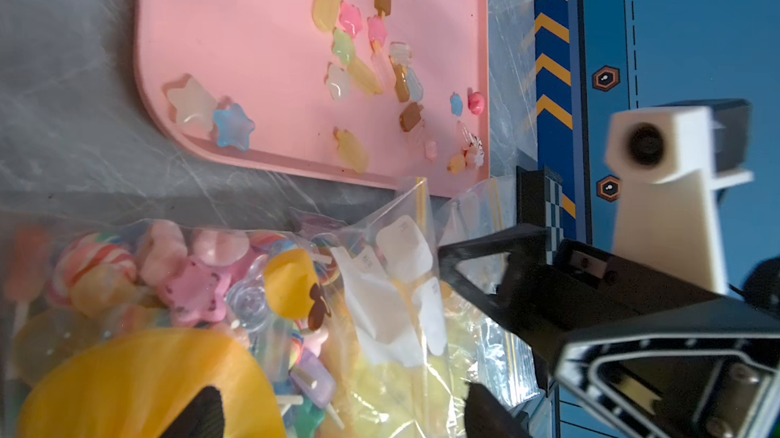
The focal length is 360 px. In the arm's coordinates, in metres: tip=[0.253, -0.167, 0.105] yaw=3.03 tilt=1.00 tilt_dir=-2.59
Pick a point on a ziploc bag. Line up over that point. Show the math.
Ziploc bag: at (169, 332)
Where the gripper would land: (263, 372)
Offset right in the image ≈ -0.024 m
Offset up in the image ≈ 0.015 m
Image right, in the arm's axes = (cos(yaw), sin(yaw)) = (cos(3.03), sin(3.03)) = (-0.994, 0.111)
Image up, in the arm's axes = (-sin(yaw), cos(yaw)) = (-0.111, -0.994)
Move = offset right * image right + offset up * image up = -0.024 * (-0.994, 0.111) + 0.015 * (-0.111, -0.994) = (0.022, -0.018) m
Target = tip + move = (0.253, -0.167) + (0.022, -0.018) = (0.275, -0.185) m
Distance to move = sqrt(0.022^2 + (-0.018)^2) = 0.028 m
Lined up before the move (within 0.02 m)? 0.028 >= 0.02, so no
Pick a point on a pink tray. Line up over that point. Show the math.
Pink tray: at (226, 26)
Where the gripper would land: (263, 372)
Offset right in the image ≈ 0.016 m, ignoring height (the point only appears left of the landing spot because of the viewpoint)
Offset up in the image ≈ 0.134 m
Image right, in the arm's axes = (cos(yaw), sin(yaw)) = (cos(3.03), sin(3.03)) = (-0.994, 0.111)
Image up, in the arm's axes = (-sin(yaw), cos(yaw)) = (-0.111, -0.994)
Move = offset right * image right + offset up * image up = 0.016 * (-0.994, 0.111) + 0.134 * (-0.111, -0.994) = (-0.031, -0.131) m
Target = tip + move = (0.253, -0.167) + (-0.031, -0.131) = (0.222, -0.298) m
Distance to move = sqrt((-0.031)^2 + (-0.131)^2) = 0.135 m
Lined up before the move (within 0.02 m)? 0.135 >= 0.02, so no
